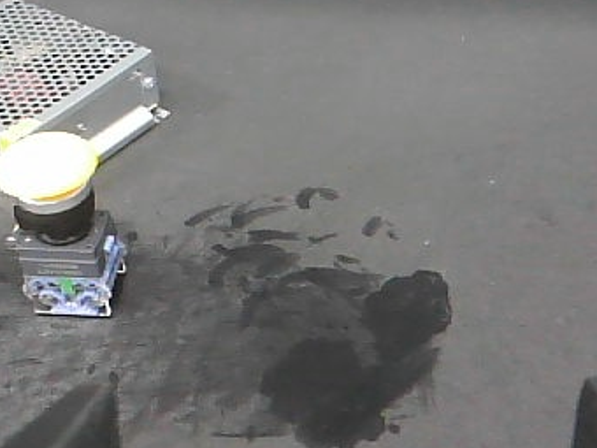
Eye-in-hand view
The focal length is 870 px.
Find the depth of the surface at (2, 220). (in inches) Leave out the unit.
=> 17.0
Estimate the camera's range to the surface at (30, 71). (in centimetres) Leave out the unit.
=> 46.3
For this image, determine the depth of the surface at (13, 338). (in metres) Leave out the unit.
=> 0.376
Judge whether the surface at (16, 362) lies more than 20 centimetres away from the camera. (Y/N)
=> Y
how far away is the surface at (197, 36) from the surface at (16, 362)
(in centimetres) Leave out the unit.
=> 27.1
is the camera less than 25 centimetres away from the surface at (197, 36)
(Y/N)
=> N
